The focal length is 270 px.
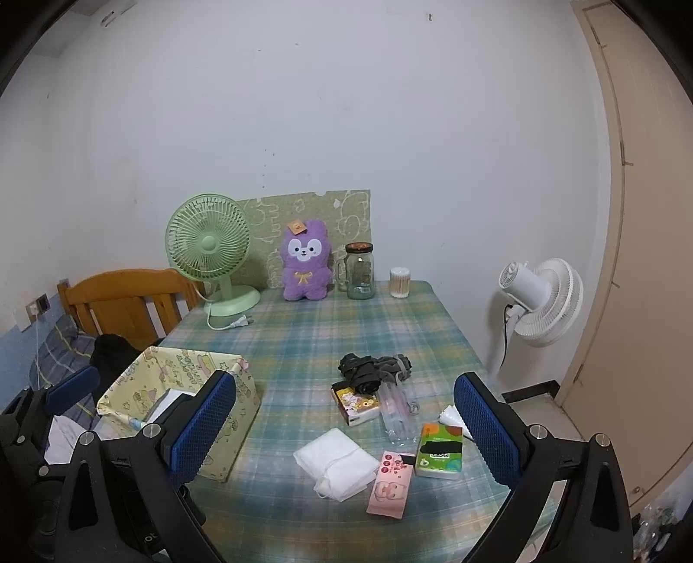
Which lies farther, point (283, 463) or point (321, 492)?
point (283, 463)

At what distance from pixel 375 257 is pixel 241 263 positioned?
386 mm

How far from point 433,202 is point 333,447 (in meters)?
0.689

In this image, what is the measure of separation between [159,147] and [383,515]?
103.3 centimetres

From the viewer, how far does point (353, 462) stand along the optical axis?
0.875 feet

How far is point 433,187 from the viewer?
701 mm

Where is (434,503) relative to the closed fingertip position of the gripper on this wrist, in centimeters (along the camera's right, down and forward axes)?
(9.9, 19.3, 9.2)

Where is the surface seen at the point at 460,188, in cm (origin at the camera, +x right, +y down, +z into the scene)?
(34.6, -32.8, 69.9)

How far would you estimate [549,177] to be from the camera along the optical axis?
0.660 m

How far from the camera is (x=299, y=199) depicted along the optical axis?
0.713m

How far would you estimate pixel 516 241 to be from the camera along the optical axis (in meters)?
0.763

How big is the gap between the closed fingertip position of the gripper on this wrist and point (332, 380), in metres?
0.322

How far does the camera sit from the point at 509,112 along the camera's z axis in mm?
576

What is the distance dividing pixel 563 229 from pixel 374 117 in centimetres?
79.7

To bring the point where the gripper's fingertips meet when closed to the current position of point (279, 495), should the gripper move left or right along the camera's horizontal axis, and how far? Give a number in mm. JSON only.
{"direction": "left", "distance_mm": 77}

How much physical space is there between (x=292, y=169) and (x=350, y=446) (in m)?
0.679

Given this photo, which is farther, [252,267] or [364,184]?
[252,267]

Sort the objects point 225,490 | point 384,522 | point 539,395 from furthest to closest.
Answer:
point 539,395 → point 225,490 → point 384,522

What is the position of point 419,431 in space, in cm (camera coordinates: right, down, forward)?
(10.2, 18.3, 32.3)

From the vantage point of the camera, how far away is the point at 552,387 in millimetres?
1094

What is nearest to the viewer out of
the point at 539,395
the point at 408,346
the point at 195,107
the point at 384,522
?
the point at 384,522

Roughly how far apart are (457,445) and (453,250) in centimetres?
64.1

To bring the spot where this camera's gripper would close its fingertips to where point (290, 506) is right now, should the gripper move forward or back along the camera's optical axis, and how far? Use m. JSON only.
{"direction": "forward", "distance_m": 0.101}

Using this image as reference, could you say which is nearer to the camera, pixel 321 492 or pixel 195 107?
pixel 321 492

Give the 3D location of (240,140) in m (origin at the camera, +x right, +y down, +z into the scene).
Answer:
(-0.299, -0.452, 0.627)

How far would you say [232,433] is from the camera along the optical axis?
0.288 metres

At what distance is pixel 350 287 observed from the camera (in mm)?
706
